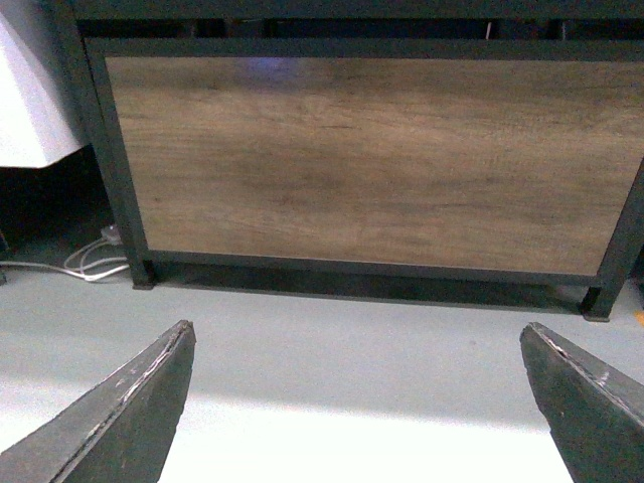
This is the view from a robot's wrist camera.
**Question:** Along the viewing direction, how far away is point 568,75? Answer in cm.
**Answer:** 60.6 centimeters

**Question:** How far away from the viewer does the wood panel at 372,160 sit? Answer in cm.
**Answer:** 70.4 centimeters

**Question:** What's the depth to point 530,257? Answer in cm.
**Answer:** 77.5 centimeters

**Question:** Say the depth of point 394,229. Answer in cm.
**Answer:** 77.2 centimeters

